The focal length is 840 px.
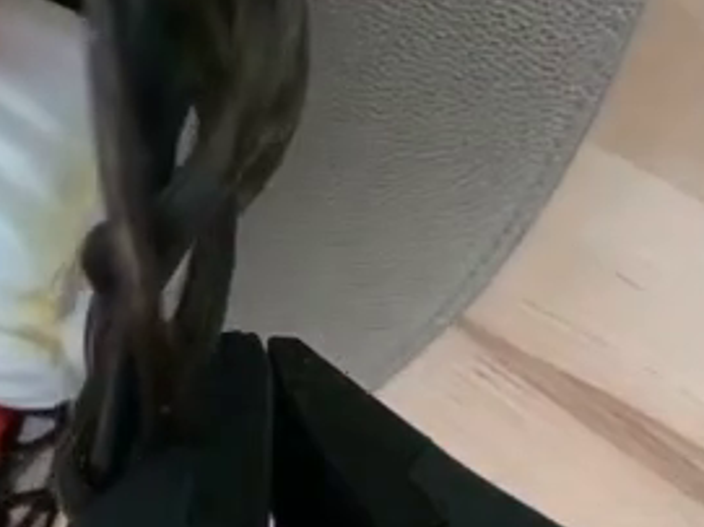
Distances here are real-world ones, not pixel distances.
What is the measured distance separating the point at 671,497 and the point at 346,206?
0.093 m

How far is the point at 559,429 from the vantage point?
19.9 centimetres

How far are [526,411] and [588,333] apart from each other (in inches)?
0.92

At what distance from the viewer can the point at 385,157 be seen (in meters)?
0.185

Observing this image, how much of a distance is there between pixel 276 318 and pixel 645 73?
9.4 cm

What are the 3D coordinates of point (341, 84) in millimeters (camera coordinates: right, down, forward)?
(-3, -38, 181)

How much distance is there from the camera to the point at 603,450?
0.650ft

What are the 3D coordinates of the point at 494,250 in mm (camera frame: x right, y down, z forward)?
(29, -3, 187)

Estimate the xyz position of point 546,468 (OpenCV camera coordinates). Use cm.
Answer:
(4.2, 4.6, 20.3)

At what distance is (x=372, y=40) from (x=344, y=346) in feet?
0.233

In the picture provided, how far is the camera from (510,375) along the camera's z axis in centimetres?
19.8

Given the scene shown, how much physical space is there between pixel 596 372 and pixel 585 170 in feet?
0.146

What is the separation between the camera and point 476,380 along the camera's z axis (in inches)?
7.86

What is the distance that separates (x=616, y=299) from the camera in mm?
187

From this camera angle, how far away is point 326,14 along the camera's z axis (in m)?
0.176

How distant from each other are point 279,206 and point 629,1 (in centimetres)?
8.1

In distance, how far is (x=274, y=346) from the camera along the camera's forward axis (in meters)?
0.102

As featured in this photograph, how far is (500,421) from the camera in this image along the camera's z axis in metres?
0.202
